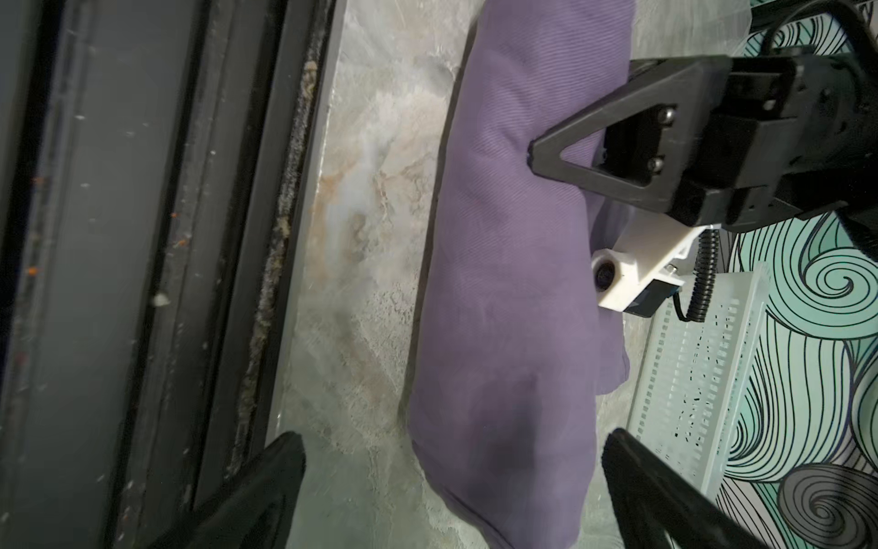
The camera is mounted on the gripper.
[request] Say whether the arm needs to shift left or right to align with the fabric near (519, 346).
[reply] Compared with the jaws, the fabric near (519, 346) is off to the right.
[request] What's the remaining forward stroke to the fabric near (519, 346)?
[reply] Depth-wise, along the approach, the fabric near (519, 346) lies in front of the fingers by 0.055 m.
